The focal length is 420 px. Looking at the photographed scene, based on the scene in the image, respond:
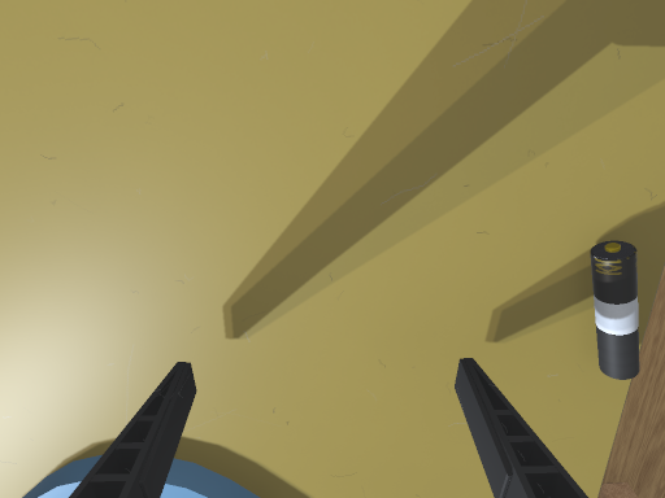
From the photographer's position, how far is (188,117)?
0.336ft

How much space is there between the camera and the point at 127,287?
124mm

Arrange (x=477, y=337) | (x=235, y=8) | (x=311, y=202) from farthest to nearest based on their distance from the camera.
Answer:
(x=477, y=337) → (x=311, y=202) → (x=235, y=8)

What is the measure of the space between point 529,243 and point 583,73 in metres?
0.044

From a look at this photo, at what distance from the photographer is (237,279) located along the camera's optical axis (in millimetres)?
123

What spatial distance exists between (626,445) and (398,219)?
1.563 m

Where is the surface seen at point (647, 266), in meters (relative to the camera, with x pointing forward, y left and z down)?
(0.121, -0.091, 0.005)

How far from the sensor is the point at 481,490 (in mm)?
166

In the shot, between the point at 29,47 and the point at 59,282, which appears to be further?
the point at 59,282

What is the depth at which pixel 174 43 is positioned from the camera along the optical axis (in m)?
0.095

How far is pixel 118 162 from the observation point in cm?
10.7

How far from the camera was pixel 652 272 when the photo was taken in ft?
0.400

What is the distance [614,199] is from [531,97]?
38mm

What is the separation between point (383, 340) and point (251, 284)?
45mm

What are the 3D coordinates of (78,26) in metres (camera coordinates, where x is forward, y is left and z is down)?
(0.094, 0.057, -0.050)

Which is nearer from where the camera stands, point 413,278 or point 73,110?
point 73,110

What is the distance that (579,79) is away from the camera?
0.099m
